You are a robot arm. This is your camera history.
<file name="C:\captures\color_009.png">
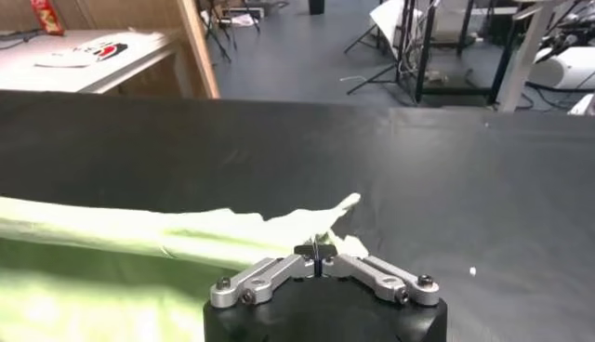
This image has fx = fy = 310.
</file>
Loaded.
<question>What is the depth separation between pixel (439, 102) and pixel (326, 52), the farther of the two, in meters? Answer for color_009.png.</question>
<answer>Roughly 1.08 meters.</answer>
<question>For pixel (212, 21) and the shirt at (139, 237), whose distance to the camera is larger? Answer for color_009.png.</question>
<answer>Pixel (212, 21).</answer>
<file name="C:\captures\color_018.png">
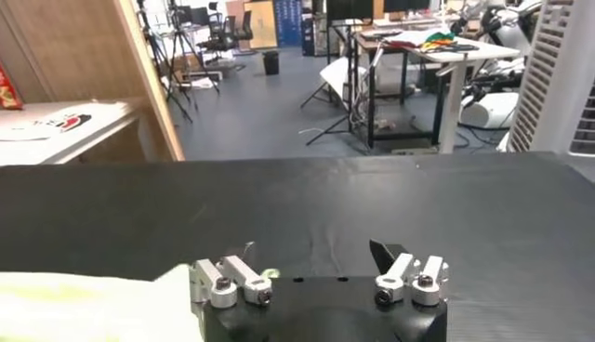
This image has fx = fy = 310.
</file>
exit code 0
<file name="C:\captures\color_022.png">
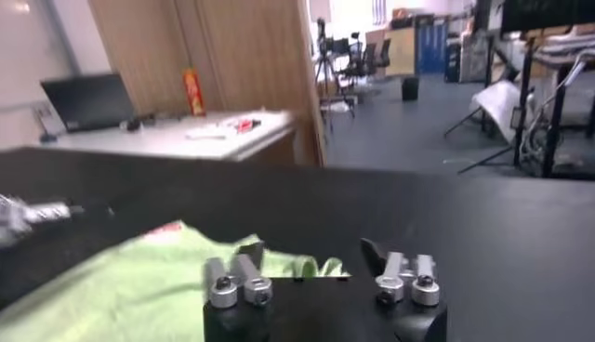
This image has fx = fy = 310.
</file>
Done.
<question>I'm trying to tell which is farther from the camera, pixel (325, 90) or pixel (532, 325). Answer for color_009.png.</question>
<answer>Pixel (325, 90).</answer>
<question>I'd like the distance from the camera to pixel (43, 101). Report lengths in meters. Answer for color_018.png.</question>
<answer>Roughly 1.44 meters.</answer>
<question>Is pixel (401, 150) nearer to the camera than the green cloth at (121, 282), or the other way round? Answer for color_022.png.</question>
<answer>The green cloth at (121, 282).</answer>
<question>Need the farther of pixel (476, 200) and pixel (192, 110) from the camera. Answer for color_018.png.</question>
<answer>Pixel (192, 110).</answer>
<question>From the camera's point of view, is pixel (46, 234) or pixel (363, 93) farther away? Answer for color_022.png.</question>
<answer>Pixel (363, 93).</answer>
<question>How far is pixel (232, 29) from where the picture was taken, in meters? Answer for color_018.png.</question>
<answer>Roughly 6.26 meters.</answer>
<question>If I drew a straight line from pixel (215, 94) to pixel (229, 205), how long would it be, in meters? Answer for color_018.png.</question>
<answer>Roughly 4.11 meters.</answer>
